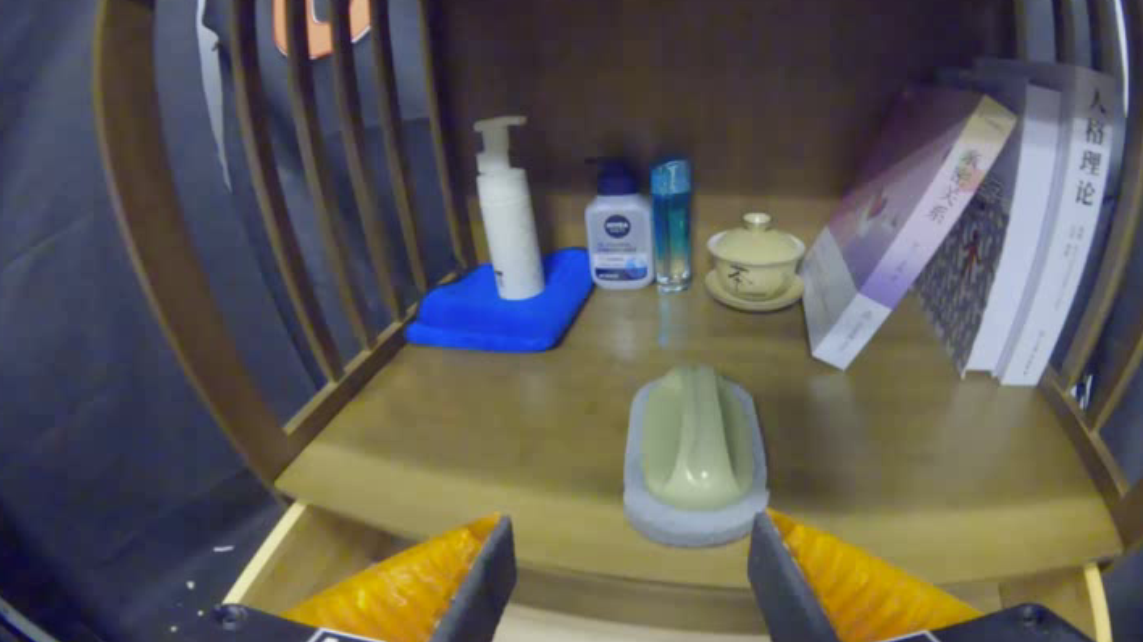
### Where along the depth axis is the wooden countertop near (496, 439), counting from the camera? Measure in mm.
309 millimetres

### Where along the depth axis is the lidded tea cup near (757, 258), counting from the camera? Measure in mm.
405 millimetres

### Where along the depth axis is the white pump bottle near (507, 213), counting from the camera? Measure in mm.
427 millimetres

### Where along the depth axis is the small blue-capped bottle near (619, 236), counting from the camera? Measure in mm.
460 millimetres

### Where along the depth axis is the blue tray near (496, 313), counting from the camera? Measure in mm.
412 millimetres

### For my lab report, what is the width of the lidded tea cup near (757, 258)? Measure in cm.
7.5 centimetres

